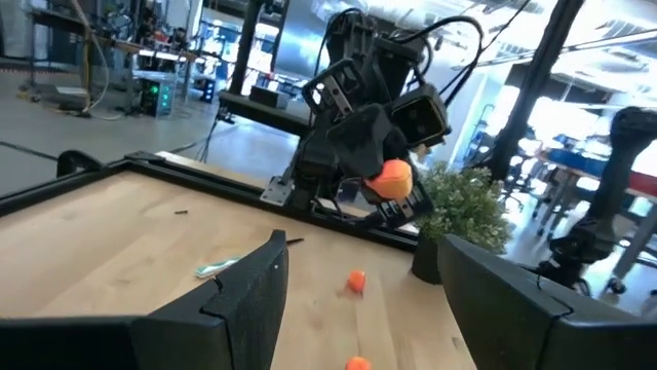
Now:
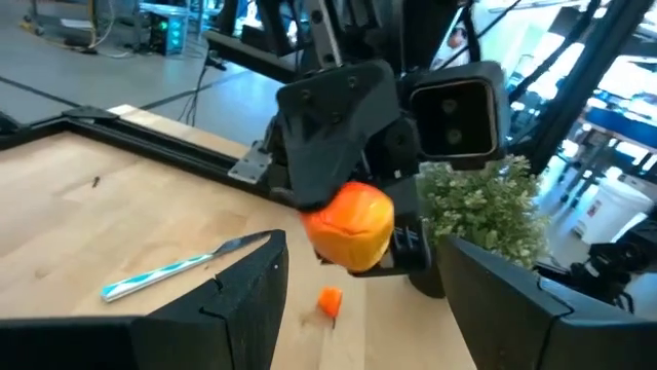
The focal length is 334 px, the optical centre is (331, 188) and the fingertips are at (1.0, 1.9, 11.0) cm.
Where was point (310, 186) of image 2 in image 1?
[369, 168]
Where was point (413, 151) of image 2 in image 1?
[403, 144]
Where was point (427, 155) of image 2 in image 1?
[410, 144]
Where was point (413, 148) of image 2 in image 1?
[402, 142]
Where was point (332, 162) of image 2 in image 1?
[374, 155]
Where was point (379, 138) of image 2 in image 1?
[386, 141]
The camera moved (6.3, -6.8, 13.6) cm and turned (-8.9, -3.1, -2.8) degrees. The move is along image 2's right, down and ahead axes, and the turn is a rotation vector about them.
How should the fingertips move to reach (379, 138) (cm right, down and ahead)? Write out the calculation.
In image 1: (386, 141)
Lens distortion: small
With the camera's turn undone = (386, 141) rotated by (8.9, 3.1, 2.8) degrees = (411, 89)
Shift in y = 89 - 138 = -49 px
Pixels from centre = 89 - 188 = -99 px
Depth = (focal length × move down - pixels from centre × move ahead) / shift = (334 × (-6.8) - (-99) × 13.6) / (-49) = (-2271.2 - (-1346.4)) / (-49) = -924.8 / (-49) = 18.9 cm
Right of the camera = (x - centre x) × depth / focal length = (379 - 331) × 18.9 / 334 = 2.7 cm
Down from the camera = (y - centre y) × depth / focal length = (138 - 188) × 18.9 / 334 = -2.8 cm
From the fingertips = (right, down, depth) - fingertips = (2.7, -2.8, 18.9) - (1.0, 1.9, 11.0) = (1.7, -4.7, 7.9) cm
Between the fingers? no
